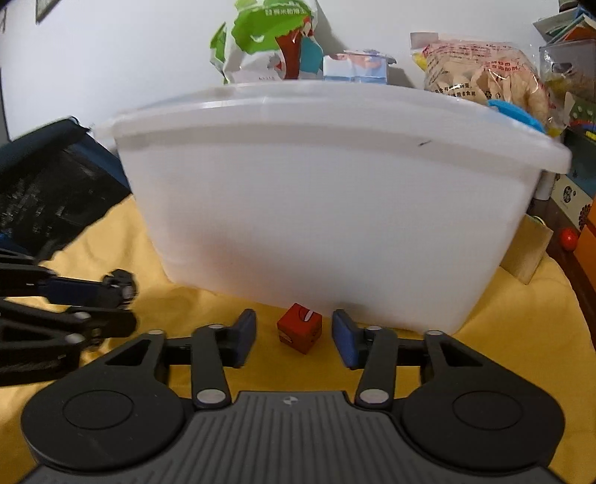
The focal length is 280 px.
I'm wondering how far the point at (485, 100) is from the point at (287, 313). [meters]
0.393
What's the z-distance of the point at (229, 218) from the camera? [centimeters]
15.3
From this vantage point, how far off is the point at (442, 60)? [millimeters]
343
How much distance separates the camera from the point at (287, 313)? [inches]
6.7
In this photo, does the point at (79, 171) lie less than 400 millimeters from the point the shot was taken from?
No.
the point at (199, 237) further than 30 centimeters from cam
No.
